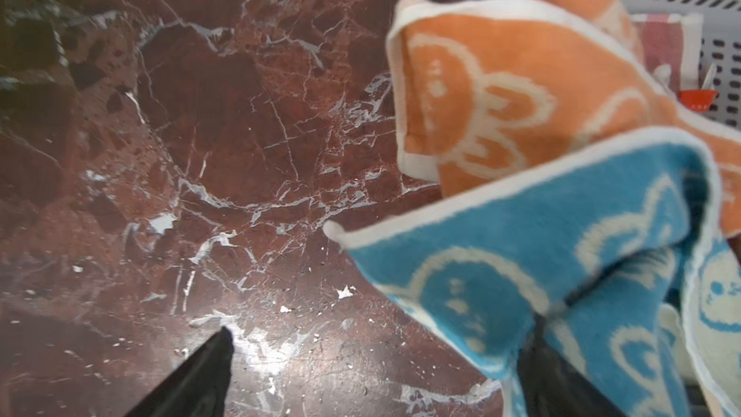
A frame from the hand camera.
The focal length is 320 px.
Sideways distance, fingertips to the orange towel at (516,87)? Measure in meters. Right by 0.051m
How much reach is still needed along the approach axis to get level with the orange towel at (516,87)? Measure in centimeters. Approximately 4.6cm
